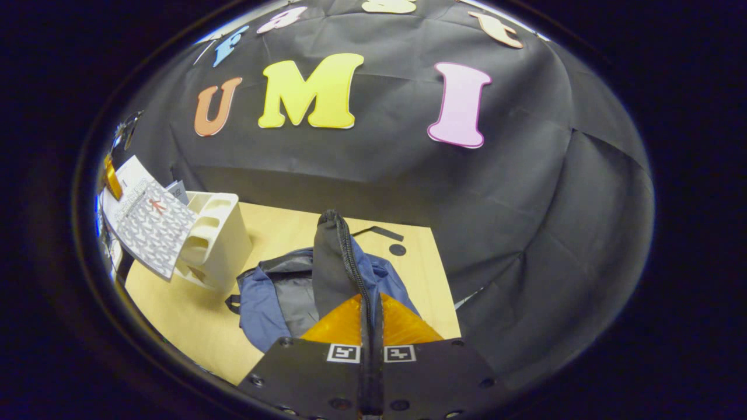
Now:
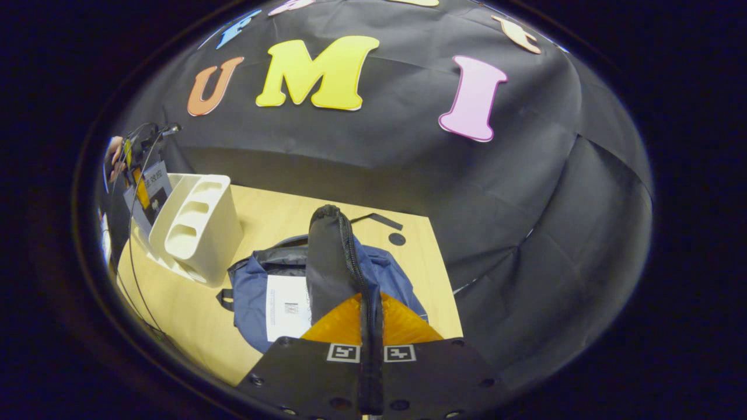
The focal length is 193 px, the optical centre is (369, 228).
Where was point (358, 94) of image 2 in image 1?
[349, 112]
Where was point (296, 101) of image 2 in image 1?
[295, 122]
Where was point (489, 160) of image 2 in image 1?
[485, 165]
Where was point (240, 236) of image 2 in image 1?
[250, 248]
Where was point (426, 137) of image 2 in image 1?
[419, 149]
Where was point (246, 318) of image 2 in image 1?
[251, 320]
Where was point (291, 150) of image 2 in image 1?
[294, 169]
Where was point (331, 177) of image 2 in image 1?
[333, 192]
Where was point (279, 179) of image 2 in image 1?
[285, 196]
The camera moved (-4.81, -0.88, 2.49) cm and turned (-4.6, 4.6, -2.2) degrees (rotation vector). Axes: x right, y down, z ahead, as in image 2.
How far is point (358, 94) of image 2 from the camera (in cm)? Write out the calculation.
Match in image 1: (349, 112)
Lens distortion: too large to triangulate
Depth ≈ 41.6 cm
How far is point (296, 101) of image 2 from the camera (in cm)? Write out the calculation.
Match in image 1: (295, 122)
Lens distortion: too large to triangulate
Depth ≈ 43.9 cm
